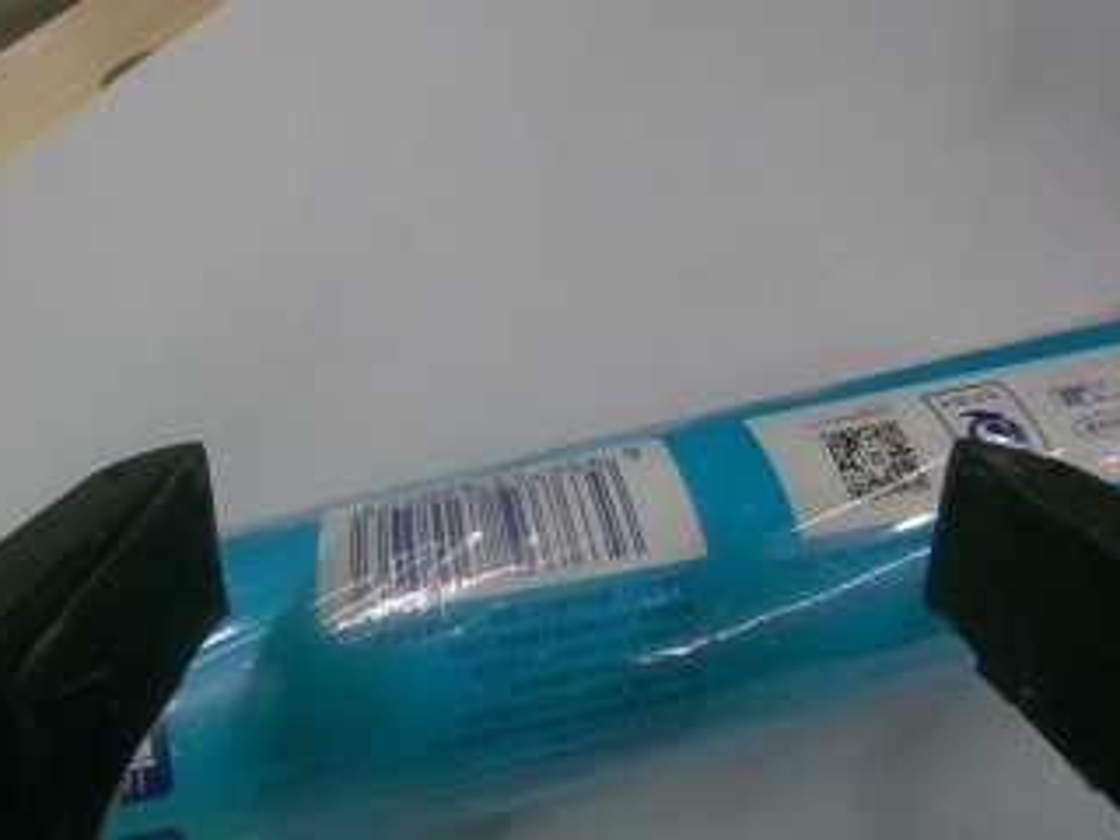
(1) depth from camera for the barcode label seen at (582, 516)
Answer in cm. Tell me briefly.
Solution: 12.4 cm, roughly.
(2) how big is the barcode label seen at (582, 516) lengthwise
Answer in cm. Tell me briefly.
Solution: close to 6.1 cm
